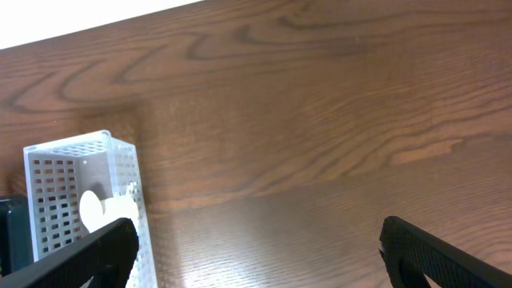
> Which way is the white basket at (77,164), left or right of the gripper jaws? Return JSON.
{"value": "left"}
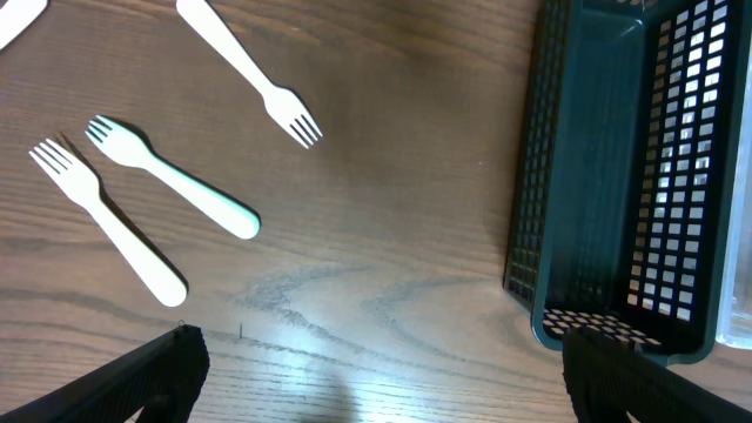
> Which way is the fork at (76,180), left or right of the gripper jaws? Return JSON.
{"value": "left"}
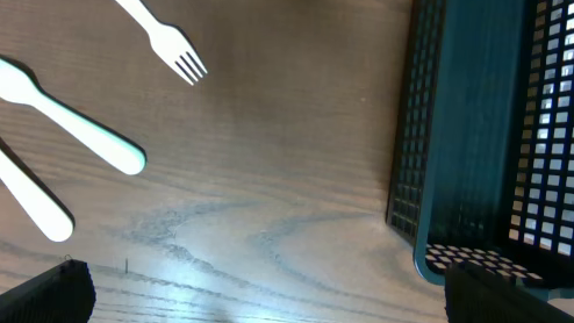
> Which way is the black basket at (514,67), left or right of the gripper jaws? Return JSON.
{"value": "right"}
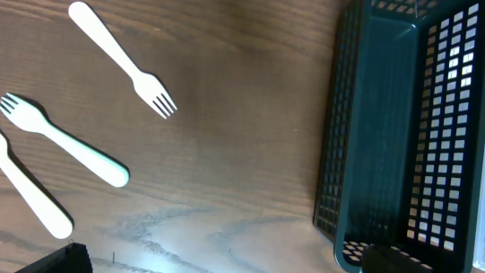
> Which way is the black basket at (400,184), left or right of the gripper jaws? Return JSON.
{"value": "right"}
